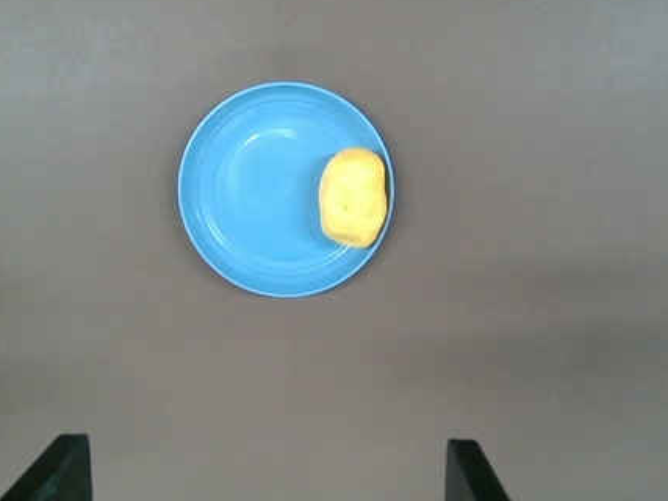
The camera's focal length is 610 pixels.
distance between the potato at (x=354, y=196) and point (x=174, y=108) (centimetres) = 19.2
the potato at (x=354, y=196) distance to camera (centimetres) = 53.2
camera-to-plate at (x=257, y=187) distance (centimetres) = 57.5
range offset point (x=340, y=492) behind point (x=349, y=223) (centimetres) = 10.1
Euclidean distance the plate at (x=257, y=187) to point (x=237, y=357) (centimetres) = 17.3
